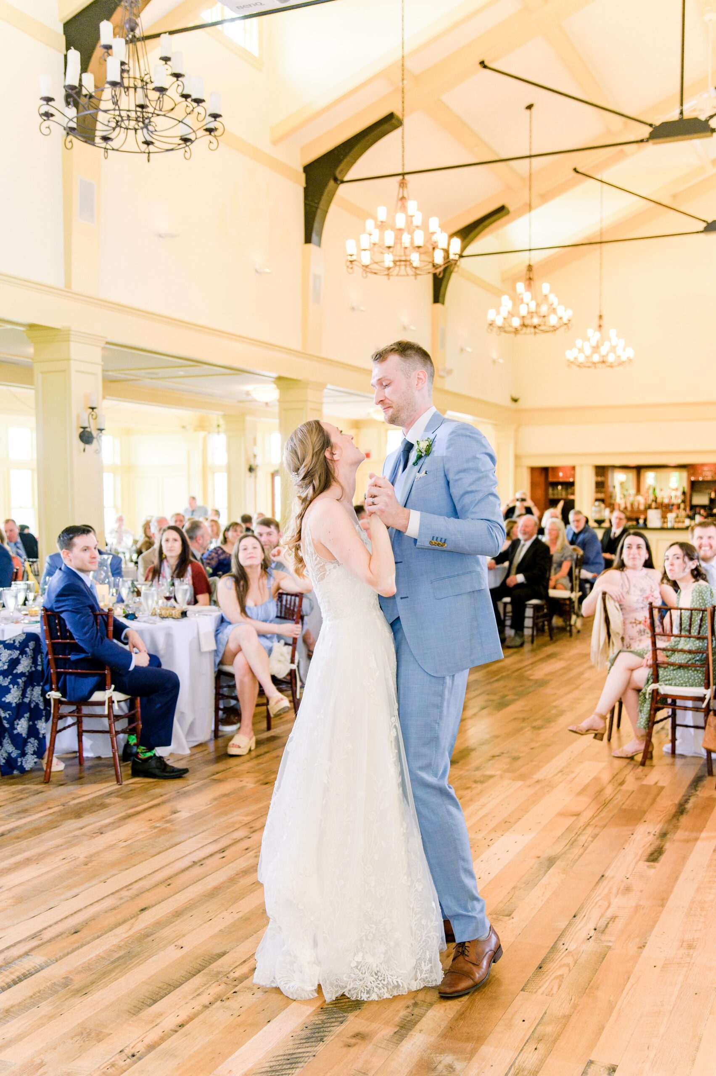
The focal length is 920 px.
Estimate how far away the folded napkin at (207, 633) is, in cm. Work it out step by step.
Edges: (205, 616), (208, 652)
Actual size ≈ 21.3 cm
Apparent size = sqrt((208 - 205)^2 + (652 - 616)^2) = 36 px
Depth = focal length * actual size / apparent size = 920 * 21.3 / 36 = 544.3 cm
